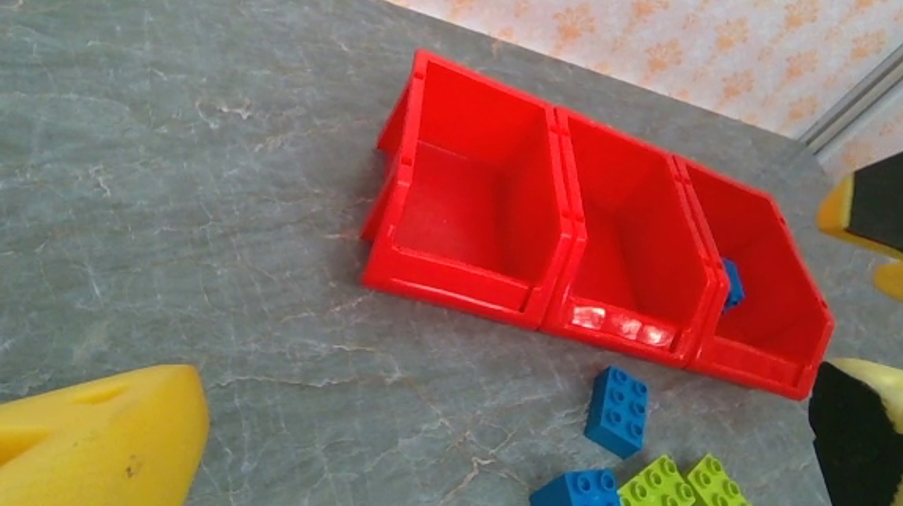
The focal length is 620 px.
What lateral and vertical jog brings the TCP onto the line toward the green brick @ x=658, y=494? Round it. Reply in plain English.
Adjust 0.09 metres right and 0.27 metres down.

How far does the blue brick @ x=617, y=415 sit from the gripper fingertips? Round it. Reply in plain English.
Approximately 0.33 metres.

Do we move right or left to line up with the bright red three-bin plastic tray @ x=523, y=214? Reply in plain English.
Pretty sure it's right.

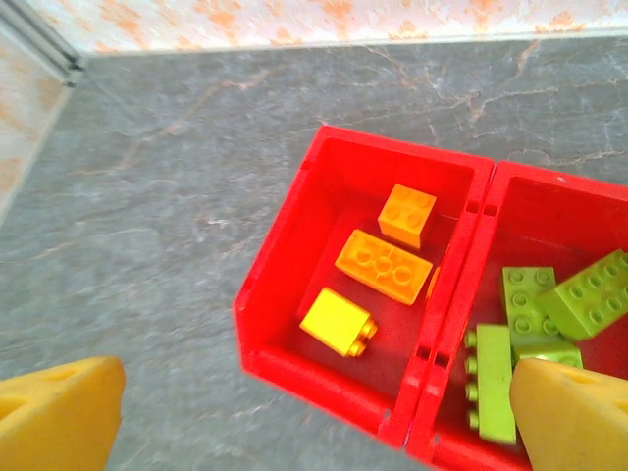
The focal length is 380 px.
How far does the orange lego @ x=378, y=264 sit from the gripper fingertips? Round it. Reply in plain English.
Approximately 0.19 metres.

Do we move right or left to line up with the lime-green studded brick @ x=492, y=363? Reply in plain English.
Pretty sure it's right.

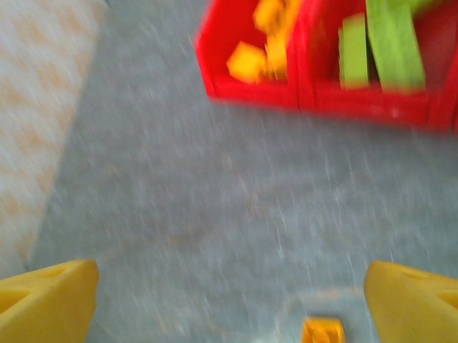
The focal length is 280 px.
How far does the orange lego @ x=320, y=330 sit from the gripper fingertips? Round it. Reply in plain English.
Approximately 0.18 metres.

